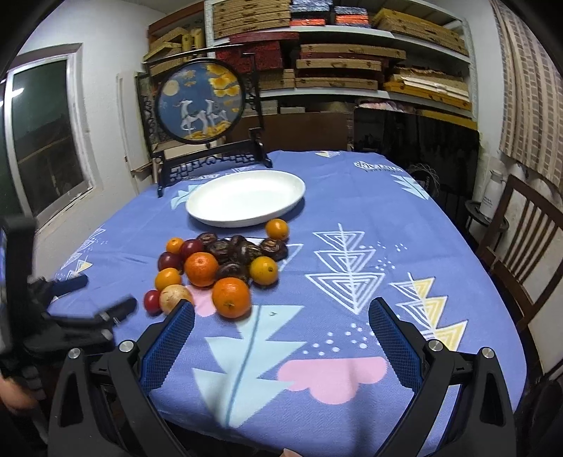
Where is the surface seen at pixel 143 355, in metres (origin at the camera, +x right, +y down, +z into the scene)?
(-0.053, 0.044, 0.062)

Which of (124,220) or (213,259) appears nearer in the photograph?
(213,259)

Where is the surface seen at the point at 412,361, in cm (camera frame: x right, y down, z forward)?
(4.9, 4.6, 6.1)

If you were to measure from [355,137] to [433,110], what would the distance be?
684mm

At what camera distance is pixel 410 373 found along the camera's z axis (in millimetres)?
61

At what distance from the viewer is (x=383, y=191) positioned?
47.0cm

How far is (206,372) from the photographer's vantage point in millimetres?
163

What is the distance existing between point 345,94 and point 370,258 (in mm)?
1303

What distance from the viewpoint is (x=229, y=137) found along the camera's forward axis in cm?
136.0

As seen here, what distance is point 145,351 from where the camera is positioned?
6.4cm

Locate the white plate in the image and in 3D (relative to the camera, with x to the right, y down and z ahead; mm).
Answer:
(246, 199), at (-83, -92, 484)

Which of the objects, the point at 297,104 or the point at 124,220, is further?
the point at 297,104

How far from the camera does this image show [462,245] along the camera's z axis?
28.1 centimetres

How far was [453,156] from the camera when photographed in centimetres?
105.2

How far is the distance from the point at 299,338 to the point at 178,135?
2.264 feet

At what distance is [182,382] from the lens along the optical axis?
15.1 centimetres

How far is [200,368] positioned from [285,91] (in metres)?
1.47

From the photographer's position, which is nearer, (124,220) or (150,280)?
(150,280)
